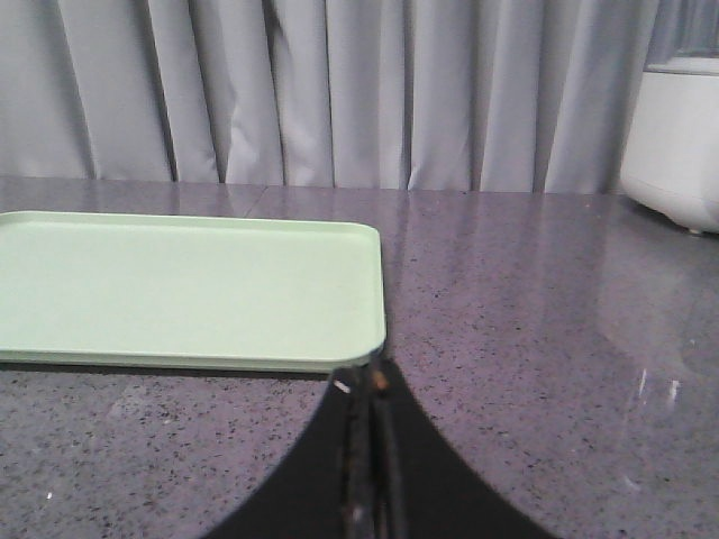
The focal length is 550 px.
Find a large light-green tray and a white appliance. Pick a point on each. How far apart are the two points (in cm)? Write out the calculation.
Large light-green tray: at (185, 286), depth ≈ 42.0 cm
White appliance: at (680, 139), depth ≈ 56.2 cm
Offset in the image plane ≈ 47.6 cm
Depth offset = 56.2 - 42.0 = 14.2 cm
Distance = sqrt(offset in the image plane^2 + depth offset^2) = sqrt(47.6^2 + 14.2^2) = 49.7 cm
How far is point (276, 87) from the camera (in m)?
0.74
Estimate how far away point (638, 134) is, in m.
0.63
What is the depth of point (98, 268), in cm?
44.7
